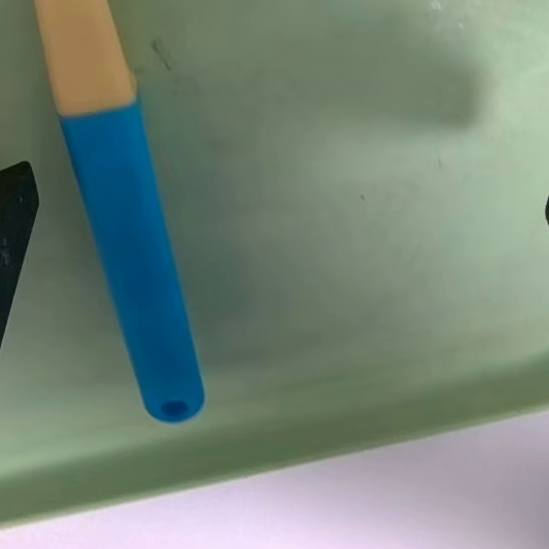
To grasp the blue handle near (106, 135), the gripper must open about 0.5 in.
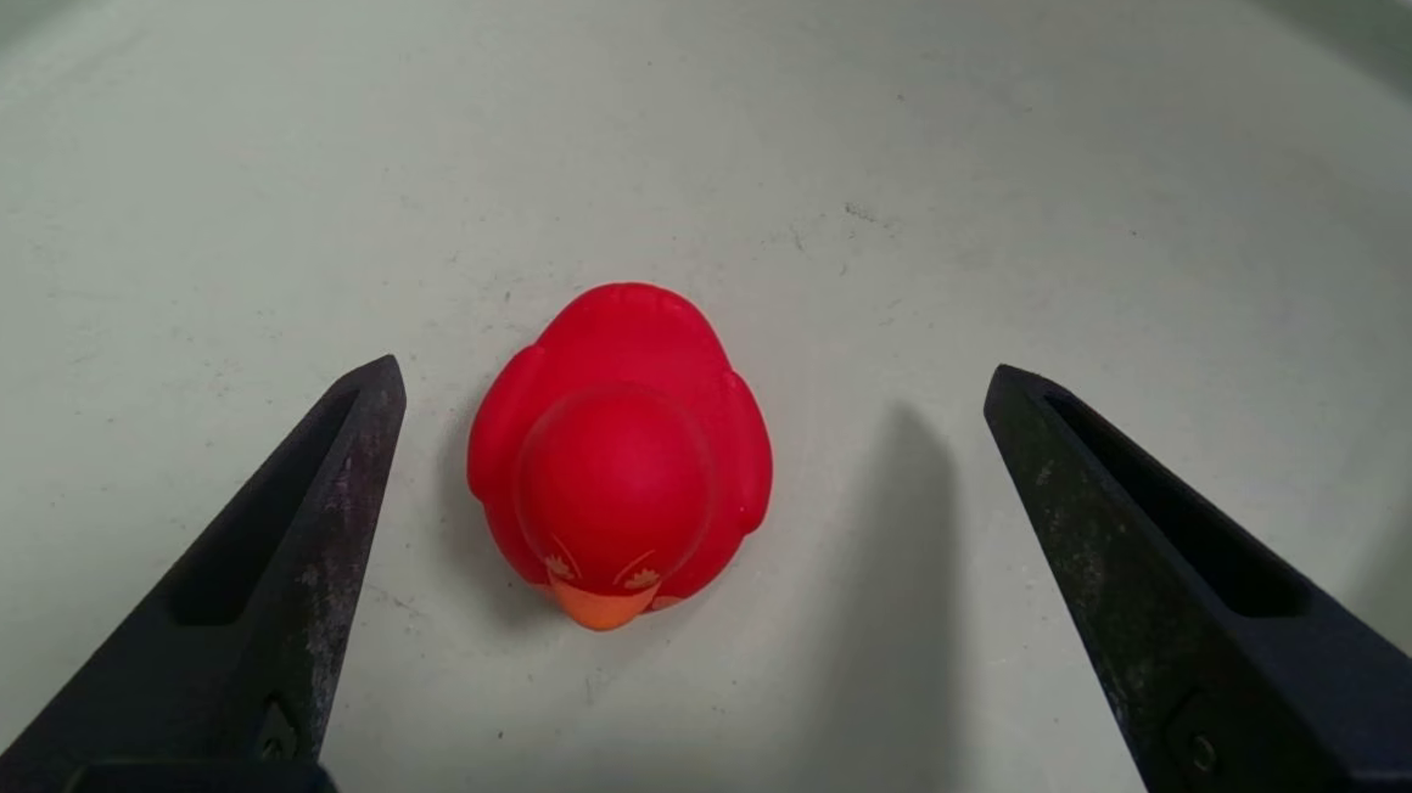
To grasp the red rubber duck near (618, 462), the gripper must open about 1.7 in.
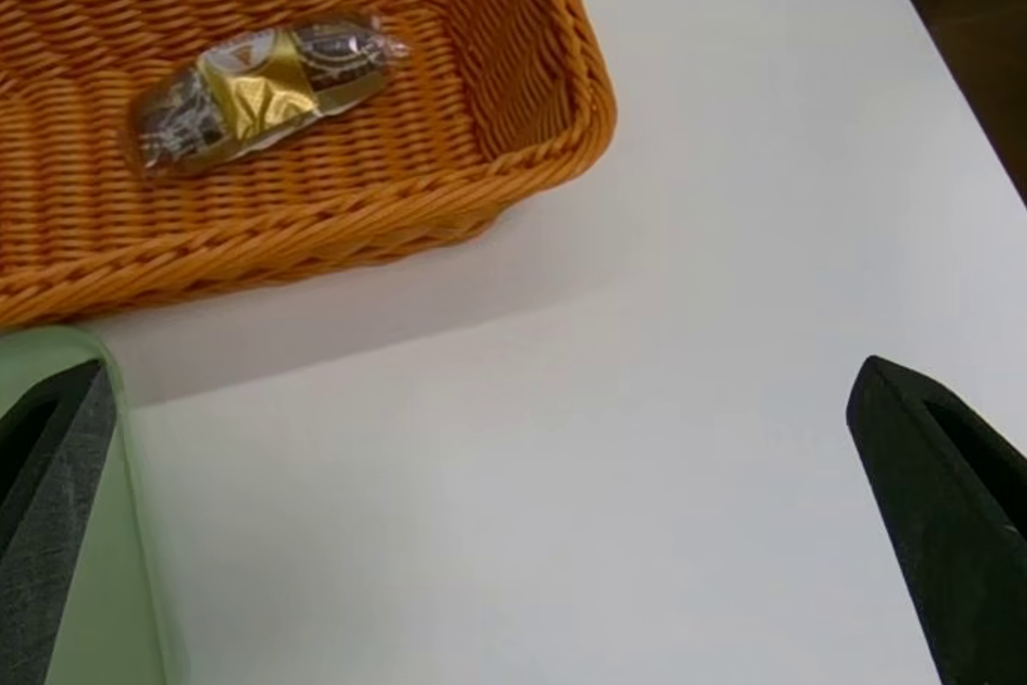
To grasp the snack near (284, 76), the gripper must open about 1.8 in.
